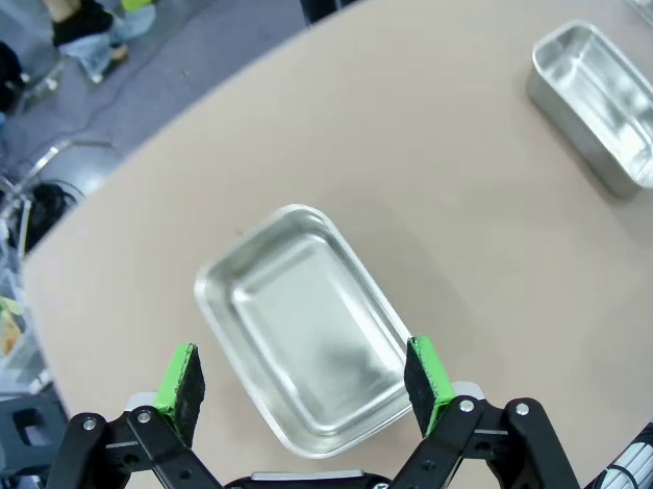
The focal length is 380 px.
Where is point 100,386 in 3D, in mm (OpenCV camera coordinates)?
(-263, 165, 364)

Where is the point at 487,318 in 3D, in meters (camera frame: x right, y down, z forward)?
(0.147, 0.067, 0.318)

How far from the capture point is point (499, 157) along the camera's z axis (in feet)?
1.130

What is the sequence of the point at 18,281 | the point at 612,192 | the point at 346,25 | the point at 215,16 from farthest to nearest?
the point at 215,16, the point at 18,281, the point at 346,25, the point at 612,192

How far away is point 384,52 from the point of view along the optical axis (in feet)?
1.270

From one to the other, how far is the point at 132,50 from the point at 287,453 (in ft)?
6.850

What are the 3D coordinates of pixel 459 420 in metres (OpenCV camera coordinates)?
(0.035, 0.047, 0.089)

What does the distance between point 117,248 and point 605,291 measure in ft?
1.740

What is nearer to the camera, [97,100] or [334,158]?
[334,158]

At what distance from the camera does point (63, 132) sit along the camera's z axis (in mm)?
1632

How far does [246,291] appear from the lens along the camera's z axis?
35.7cm

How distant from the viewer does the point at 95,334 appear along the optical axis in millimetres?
377

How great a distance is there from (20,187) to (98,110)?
0.562 meters

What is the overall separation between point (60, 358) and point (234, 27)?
5.516 ft

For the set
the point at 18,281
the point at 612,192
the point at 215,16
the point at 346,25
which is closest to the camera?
the point at 612,192

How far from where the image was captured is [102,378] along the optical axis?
14.38 inches

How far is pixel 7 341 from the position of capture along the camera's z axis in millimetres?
1368

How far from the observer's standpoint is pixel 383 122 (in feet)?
1.212

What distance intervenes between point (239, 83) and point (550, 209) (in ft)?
1.205

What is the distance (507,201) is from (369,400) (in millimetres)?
228

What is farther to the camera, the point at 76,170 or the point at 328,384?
the point at 76,170

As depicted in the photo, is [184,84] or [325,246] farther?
[184,84]

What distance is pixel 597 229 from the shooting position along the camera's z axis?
31.5 centimetres
